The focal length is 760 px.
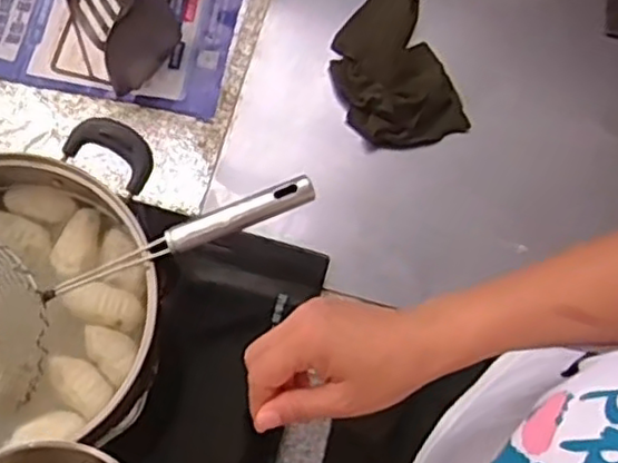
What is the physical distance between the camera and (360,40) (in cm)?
81.4

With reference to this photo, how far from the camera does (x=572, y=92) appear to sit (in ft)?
2.76

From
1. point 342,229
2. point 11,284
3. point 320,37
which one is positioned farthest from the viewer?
point 320,37

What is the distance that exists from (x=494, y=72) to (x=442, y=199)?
6.41 inches

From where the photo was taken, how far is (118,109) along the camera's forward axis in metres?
0.78

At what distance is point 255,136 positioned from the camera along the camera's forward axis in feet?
2.55

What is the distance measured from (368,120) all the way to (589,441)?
488 mm

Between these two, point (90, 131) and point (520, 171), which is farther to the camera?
point (520, 171)

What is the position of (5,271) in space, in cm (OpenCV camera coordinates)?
(-22.6, 2.9, 55.4)

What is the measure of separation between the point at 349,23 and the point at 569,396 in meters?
0.56

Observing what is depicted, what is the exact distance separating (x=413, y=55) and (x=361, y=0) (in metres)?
0.11

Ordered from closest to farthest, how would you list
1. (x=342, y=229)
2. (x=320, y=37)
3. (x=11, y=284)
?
(x=11, y=284), (x=342, y=229), (x=320, y=37)

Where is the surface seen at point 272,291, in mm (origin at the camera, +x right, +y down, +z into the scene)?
(-43, 70, 887)

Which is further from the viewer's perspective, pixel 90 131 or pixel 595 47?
pixel 595 47

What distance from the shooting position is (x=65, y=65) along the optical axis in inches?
31.24

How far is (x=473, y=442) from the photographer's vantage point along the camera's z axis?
55.7cm

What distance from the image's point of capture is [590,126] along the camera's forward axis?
0.83 m

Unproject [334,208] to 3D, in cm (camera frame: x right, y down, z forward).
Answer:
(2.5, -2.3, 75.9)

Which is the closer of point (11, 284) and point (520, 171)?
point (11, 284)

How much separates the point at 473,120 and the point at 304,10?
0.749 feet

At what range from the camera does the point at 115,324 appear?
1.928 ft

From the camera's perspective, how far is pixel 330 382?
0.47m
